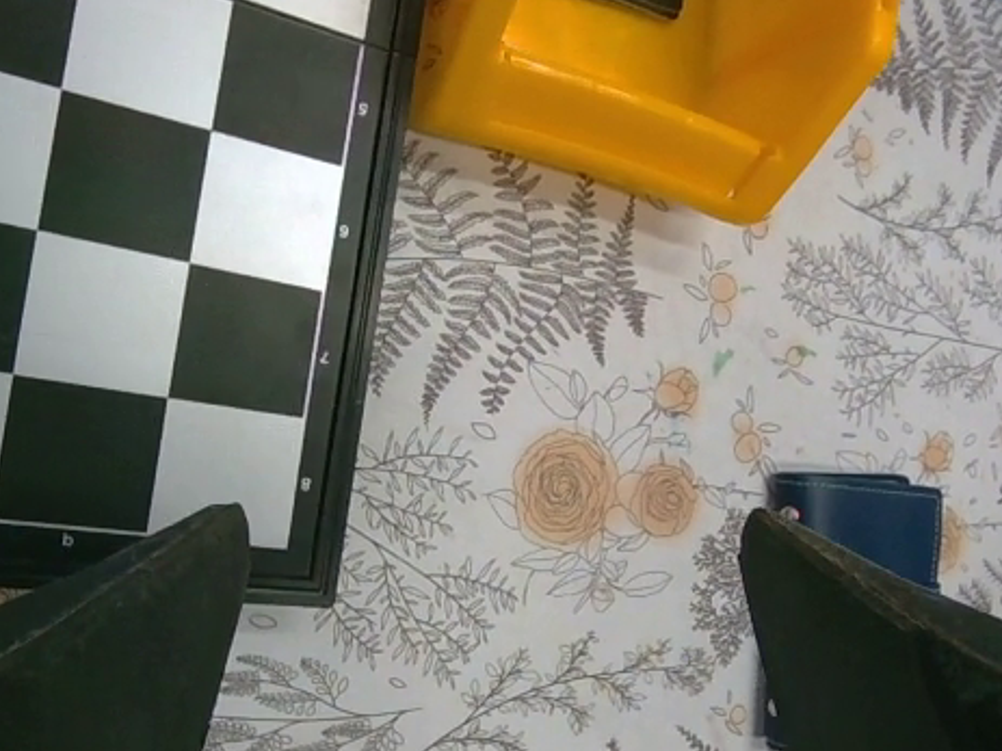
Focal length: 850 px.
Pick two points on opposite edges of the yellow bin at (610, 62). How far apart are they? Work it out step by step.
True size ~ 13.4 cm
Endpoints: (418, 62), (884, 62)
Apparent size = 884 - 418 = 466 px
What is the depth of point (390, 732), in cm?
26.5
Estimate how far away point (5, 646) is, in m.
0.084
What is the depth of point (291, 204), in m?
0.229
